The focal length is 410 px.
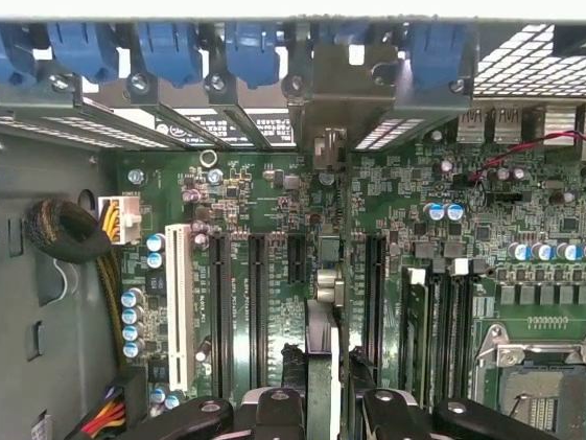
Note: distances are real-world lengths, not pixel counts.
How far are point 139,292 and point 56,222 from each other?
0.071 m

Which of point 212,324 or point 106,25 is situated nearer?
point 106,25

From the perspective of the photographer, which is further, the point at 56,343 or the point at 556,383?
the point at 556,383

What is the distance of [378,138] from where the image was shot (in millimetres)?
162

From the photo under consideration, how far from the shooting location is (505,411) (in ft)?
0.707

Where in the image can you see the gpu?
[323, 340]

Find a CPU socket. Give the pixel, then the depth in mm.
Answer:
(541,372), 214 mm

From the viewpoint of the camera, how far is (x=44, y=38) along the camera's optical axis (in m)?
0.102

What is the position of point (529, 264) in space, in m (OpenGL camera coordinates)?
(0.126, -0.024, -0.213)

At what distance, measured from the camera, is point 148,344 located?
0.727 ft

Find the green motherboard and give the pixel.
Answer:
(494, 221)

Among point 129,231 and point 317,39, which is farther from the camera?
point 129,231

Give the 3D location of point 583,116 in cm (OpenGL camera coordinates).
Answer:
(13.0, 4.6, -18.0)

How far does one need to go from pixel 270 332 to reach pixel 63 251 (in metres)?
0.108

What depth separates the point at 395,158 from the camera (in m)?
0.213

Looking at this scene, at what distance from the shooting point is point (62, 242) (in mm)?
159

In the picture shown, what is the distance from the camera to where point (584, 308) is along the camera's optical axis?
0.213 metres

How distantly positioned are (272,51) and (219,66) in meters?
0.016

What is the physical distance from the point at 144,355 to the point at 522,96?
8.78 inches

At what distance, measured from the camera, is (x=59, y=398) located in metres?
0.179
